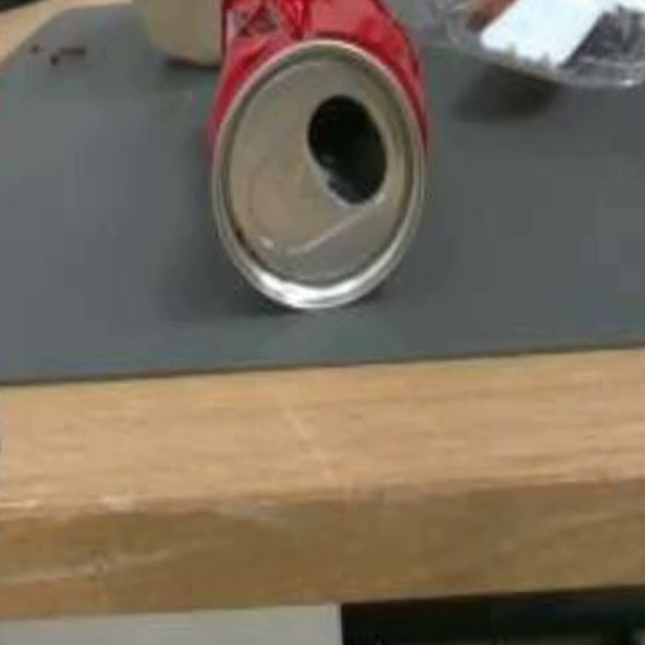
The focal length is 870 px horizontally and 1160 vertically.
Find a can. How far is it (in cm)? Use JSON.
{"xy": [320, 127], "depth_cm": 22.4}
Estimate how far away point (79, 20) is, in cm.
55.2
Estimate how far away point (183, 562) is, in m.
0.180
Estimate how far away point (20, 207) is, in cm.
31.1
